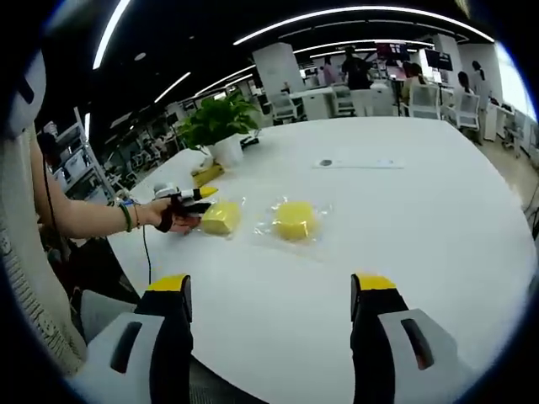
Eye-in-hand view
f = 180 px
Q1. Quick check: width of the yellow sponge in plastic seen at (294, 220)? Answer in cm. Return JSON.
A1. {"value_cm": 7.6}

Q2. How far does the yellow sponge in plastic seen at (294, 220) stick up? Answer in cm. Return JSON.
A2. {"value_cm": 3.9}

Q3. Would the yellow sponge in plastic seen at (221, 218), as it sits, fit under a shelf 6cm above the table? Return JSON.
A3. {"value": true}

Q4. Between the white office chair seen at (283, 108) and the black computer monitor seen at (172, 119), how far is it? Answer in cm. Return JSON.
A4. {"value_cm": 346.1}

